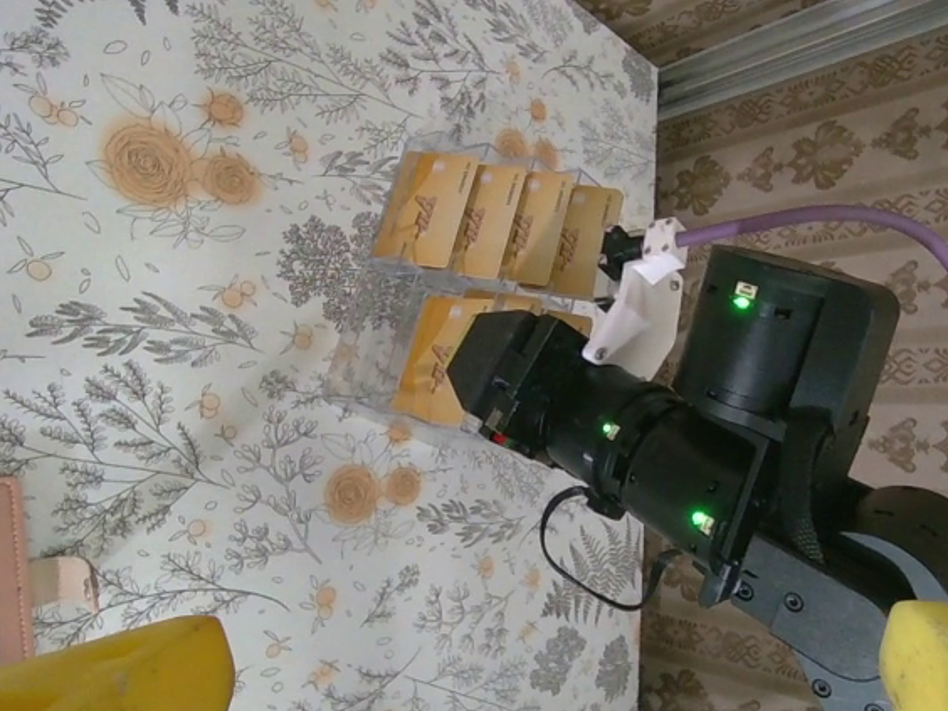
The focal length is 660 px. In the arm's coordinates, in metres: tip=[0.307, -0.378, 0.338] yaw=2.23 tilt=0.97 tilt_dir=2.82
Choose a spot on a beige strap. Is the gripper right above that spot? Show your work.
Beige strap: at (15, 592)
Where the gripper would land: (23, 499)
Gap right in the image ≈ -0.002 m
Gap up in the image ≈ -0.042 m
Image right, in the arm's axes = (cos(yaw), sin(yaw)) = (cos(2.23), sin(2.23)) = (-0.612, 0.790)
Image up, in the arm's axes = (-sin(yaw), cos(yaw)) = (-0.790, -0.612)
Move = gap right × image right + gap up × image up = -0.002 × (-0.612, 0.790) + (-0.042) × (-0.790, -0.612) = (0.034, 0.024) m
Goal = tip + move = (0.307, -0.378) + (0.034, 0.024) = (0.341, -0.354) m
Distance to move = √(0.034² + 0.024²) = 0.042 m
Lined up (within 0.02 m)? 0.042 ≥ 0.02, so no
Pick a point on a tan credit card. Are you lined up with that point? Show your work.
Tan credit card: at (432, 182)
Where the gripper would land: (23, 499)
Gap right in the image ≈ 0.218 m
Gap up in the image ≈ 0.195 m
Image right, in the arm's axes = (cos(yaw), sin(yaw)) = (cos(2.23), sin(2.23)) = (-0.612, 0.790)
Image up, in the arm's axes = (-sin(yaw), cos(yaw)) = (-0.790, -0.612)
Move = gap right × image right + gap up × image up = 0.218 × (-0.612, 0.790) + 0.195 × (-0.790, -0.612) = (-0.287, 0.053) m
Goal = tip + move = (0.307, -0.378) + (-0.287, 0.053) = (0.020, -0.325) m
Distance to move = √((-0.287)² + 0.053²) = 0.292 m
Lined up (within 0.02 m)? 0.292 ≥ 0.02, so no
